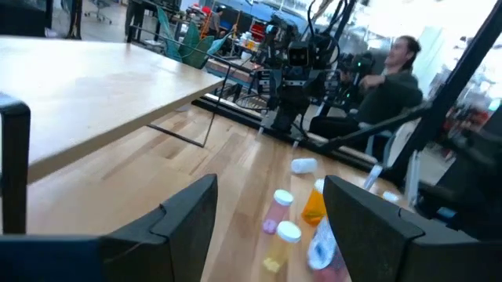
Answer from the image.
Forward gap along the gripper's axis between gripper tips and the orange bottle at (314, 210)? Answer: around 257 mm
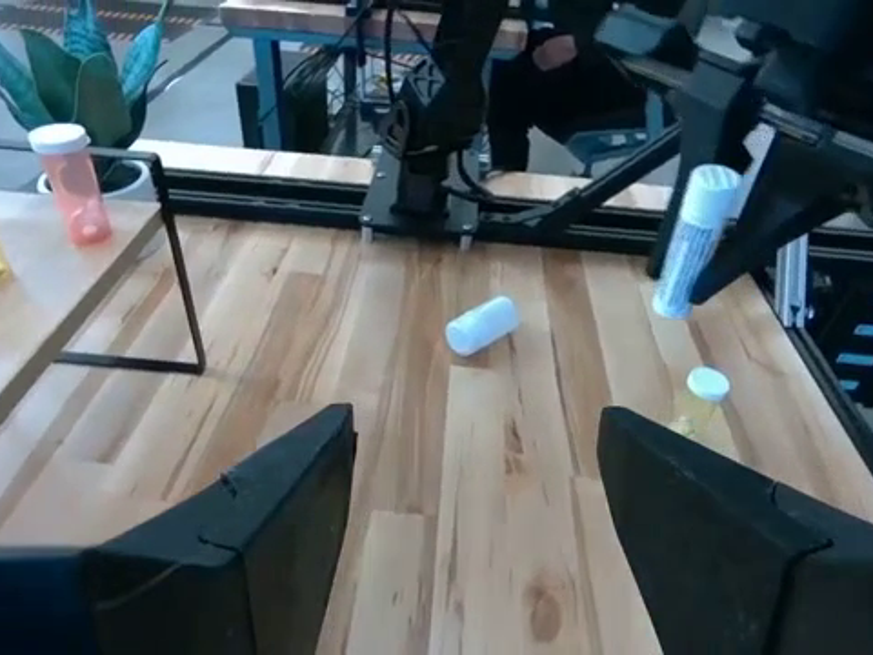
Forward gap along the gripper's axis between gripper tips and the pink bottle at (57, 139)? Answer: around 226 mm
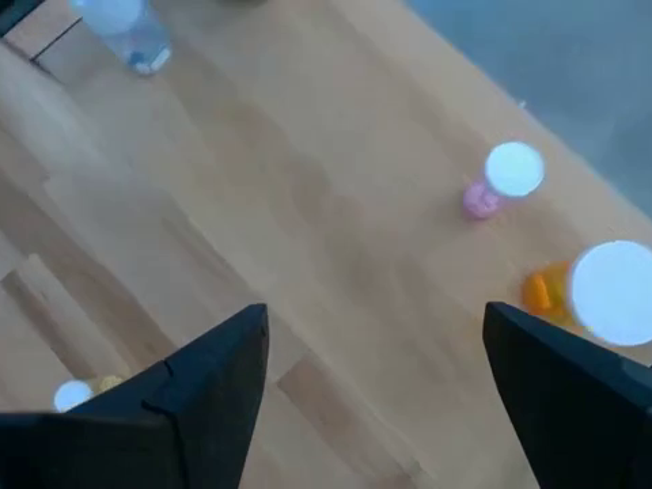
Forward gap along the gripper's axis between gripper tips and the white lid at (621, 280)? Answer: around 78 mm
